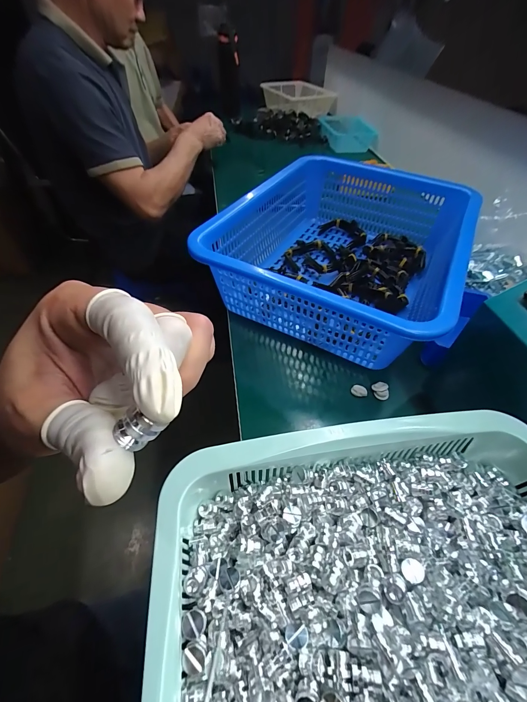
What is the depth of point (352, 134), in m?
1.088
